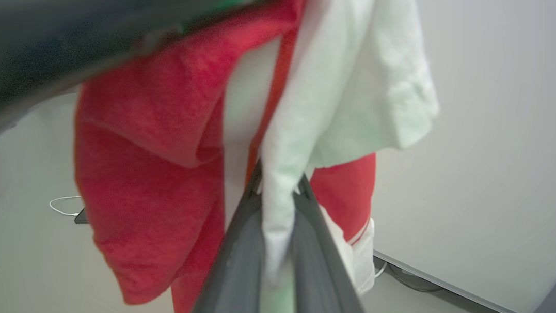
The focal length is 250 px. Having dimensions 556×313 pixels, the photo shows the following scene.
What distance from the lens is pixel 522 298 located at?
54.9 centimetres

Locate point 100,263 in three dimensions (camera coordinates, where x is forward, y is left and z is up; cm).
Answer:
(69.5, 48.9, -29.5)

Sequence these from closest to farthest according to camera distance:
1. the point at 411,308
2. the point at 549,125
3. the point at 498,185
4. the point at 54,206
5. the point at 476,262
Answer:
1. the point at 549,125
2. the point at 498,185
3. the point at 476,262
4. the point at 411,308
5. the point at 54,206

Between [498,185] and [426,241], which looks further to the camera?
[426,241]

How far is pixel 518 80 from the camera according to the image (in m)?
0.426

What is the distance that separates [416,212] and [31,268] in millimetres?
1017

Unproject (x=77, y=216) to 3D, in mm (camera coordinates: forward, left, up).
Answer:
(830, 666, -200)

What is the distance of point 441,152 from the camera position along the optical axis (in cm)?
53.8

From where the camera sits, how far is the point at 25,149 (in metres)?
1.041

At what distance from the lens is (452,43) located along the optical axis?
0.459 m

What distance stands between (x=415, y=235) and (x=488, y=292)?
21.0cm

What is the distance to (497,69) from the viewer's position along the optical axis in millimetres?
438

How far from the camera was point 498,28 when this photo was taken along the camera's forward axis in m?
0.415

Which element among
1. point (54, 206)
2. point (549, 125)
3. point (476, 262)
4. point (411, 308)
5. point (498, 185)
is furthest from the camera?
point (54, 206)

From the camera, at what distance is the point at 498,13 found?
40.8cm

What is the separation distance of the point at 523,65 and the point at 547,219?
31.0 centimetres

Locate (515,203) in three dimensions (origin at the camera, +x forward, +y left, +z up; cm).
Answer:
(49.6, -48.5, -9.7)

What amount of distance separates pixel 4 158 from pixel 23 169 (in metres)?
0.079

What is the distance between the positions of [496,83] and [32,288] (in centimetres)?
113.4

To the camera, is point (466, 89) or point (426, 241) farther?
point (426, 241)

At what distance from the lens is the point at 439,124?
0.519 m

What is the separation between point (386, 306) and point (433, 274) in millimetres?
150

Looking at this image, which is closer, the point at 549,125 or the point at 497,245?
the point at 549,125
